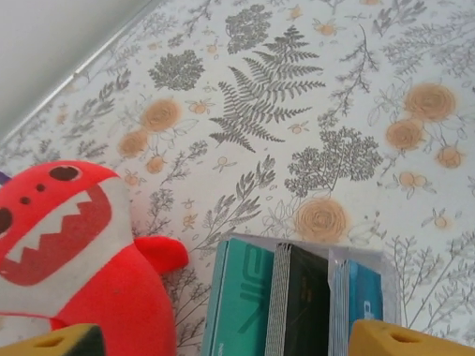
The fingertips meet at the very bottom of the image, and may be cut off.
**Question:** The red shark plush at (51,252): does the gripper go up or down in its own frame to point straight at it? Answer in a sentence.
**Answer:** The gripper should go down.

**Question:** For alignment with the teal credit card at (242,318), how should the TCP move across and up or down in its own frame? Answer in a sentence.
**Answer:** Shift 1.2 cm right and 8.7 cm down.

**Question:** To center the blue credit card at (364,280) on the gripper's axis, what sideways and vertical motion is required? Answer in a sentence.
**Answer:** Go 9.1 cm right and 7.4 cm down.

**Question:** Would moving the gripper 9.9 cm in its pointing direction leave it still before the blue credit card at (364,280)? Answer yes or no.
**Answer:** Yes.

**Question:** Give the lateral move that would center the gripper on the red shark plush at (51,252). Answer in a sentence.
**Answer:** It comes to 11.2 cm left.

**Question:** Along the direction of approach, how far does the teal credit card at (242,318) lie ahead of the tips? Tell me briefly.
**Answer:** 10.3 cm or so.

